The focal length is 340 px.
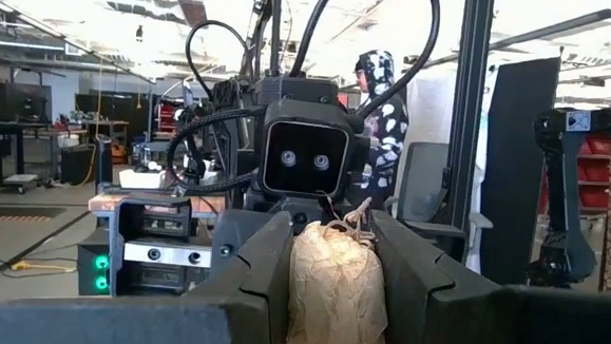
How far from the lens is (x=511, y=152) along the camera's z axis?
220.0 cm

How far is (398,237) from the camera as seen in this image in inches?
3.43

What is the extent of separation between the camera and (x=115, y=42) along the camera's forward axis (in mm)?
4791

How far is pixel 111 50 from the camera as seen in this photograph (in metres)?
4.809

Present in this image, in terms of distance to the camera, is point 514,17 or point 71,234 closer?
point 71,234

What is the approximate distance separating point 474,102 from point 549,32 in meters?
4.065

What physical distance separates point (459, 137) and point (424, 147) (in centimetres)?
189.9

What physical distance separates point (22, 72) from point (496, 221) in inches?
237.75

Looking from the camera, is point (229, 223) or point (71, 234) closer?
point (229, 223)

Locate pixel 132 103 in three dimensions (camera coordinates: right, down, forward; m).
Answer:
(-2.570, -1.010, 4.996)

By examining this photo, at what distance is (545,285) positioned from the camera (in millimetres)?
648

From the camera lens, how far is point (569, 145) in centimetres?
73.7

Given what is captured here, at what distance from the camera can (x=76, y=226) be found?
3476 millimetres

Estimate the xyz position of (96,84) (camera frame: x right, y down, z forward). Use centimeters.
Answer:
(-307.6, -128.1, 492.7)

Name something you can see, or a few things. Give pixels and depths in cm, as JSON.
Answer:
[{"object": "garlic", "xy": [333, 284], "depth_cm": 8.5}]

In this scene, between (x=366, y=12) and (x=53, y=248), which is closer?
(x=53, y=248)

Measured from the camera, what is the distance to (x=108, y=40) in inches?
188.12

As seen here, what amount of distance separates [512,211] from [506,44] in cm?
259.2
